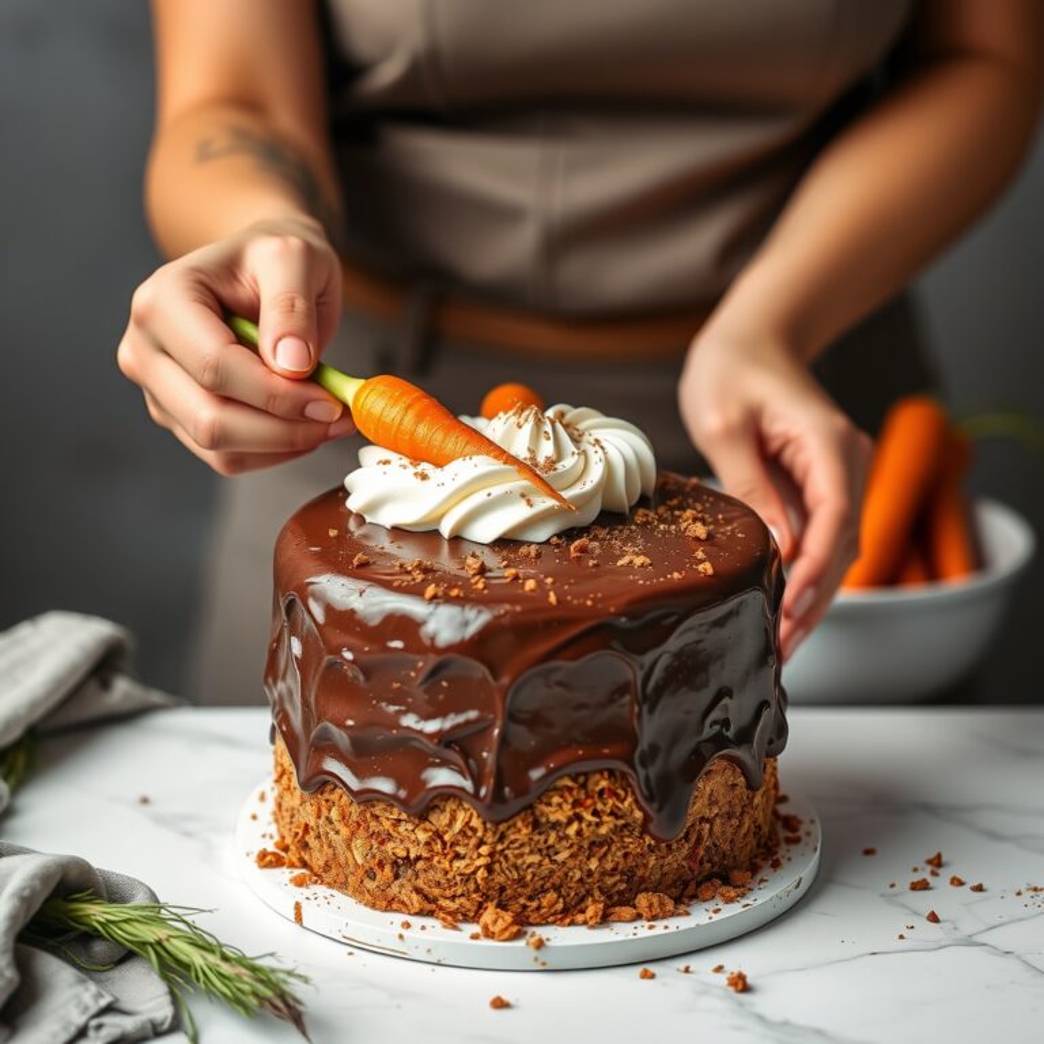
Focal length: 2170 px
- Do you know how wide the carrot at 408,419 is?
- 0.024 metres
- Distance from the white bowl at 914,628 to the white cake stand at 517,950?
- 0.330 metres
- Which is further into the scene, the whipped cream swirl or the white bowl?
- the white bowl
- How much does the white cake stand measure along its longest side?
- 0.188 metres
